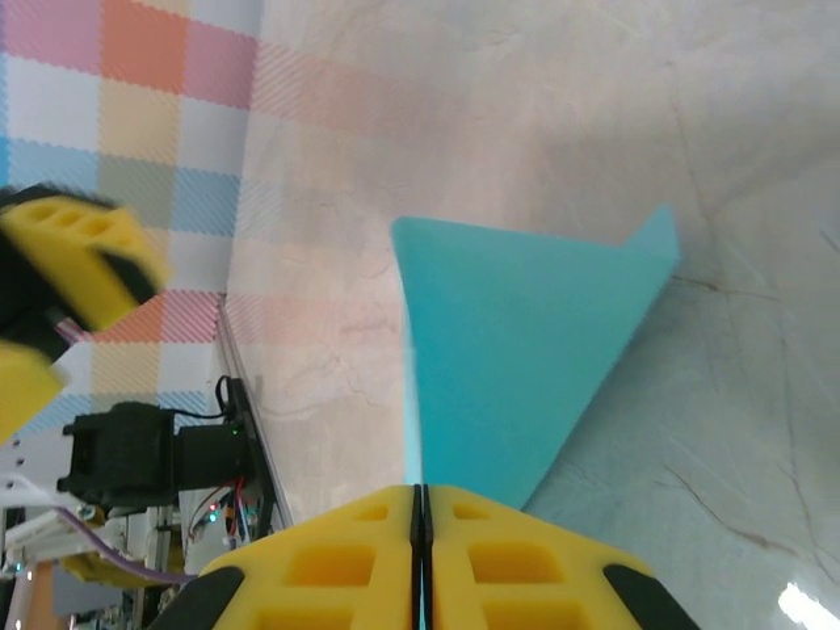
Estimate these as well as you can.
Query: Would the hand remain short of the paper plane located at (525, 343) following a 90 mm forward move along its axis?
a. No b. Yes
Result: a
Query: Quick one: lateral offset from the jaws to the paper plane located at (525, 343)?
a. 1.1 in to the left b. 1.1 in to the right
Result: b
